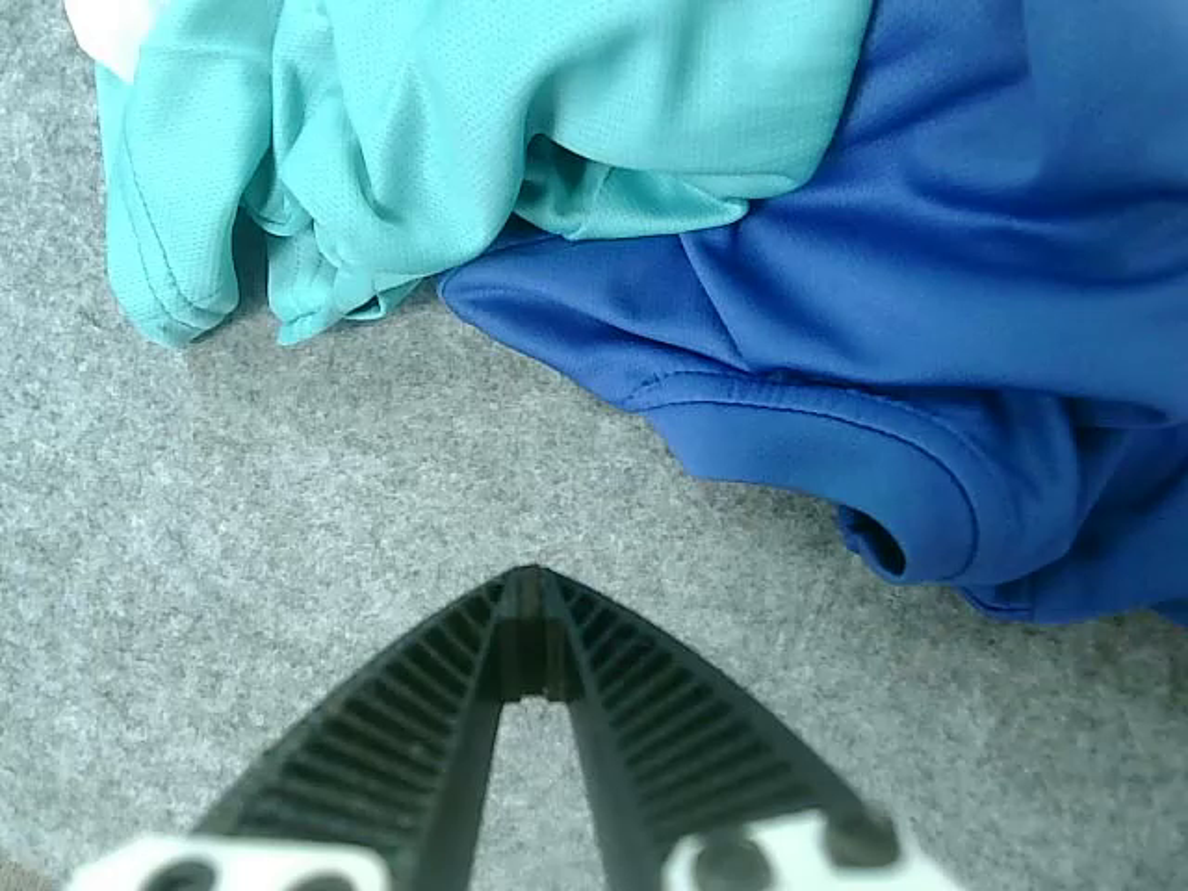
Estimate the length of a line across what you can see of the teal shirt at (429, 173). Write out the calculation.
Physical size: about 16.6 cm
Edges: (104, 173), (812, 173)
Apparent size = 812 - 104 = 708 px
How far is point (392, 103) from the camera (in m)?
0.171
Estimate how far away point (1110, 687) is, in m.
0.195
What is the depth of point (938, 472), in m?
0.156
